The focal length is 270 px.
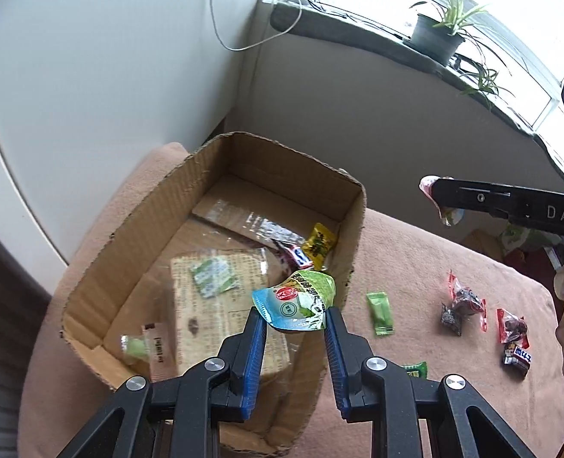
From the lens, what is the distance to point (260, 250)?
0.708ft

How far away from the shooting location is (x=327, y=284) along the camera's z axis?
127 mm

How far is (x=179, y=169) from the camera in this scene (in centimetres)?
22.4

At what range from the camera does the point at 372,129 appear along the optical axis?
0.661m

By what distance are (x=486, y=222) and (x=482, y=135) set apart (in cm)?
39.9

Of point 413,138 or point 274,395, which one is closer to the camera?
point 274,395

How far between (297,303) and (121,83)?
0.276 metres

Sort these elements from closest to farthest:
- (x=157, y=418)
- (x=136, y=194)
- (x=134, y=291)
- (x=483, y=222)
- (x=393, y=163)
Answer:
(x=157, y=418)
(x=134, y=291)
(x=136, y=194)
(x=393, y=163)
(x=483, y=222)

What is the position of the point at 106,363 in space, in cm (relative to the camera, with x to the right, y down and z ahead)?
(-12.7, 9.2, 13.9)

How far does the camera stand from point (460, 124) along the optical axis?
569 mm

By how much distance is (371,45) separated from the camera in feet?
1.601

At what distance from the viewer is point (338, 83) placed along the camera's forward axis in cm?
58.5

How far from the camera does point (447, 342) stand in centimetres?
24.0

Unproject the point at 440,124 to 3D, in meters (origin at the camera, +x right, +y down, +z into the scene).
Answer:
(0.428, -0.295, 0.591)

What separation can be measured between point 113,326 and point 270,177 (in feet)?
0.743

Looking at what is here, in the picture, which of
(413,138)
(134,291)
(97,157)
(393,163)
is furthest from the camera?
(393,163)

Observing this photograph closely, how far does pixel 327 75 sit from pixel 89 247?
618 millimetres

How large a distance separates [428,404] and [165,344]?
18.3 cm

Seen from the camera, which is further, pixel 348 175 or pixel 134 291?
pixel 348 175

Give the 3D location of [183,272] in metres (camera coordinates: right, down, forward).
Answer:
(-0.076, 0.032, 0.191)

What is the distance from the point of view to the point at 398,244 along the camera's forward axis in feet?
1.024

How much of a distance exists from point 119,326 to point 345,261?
0.200 m
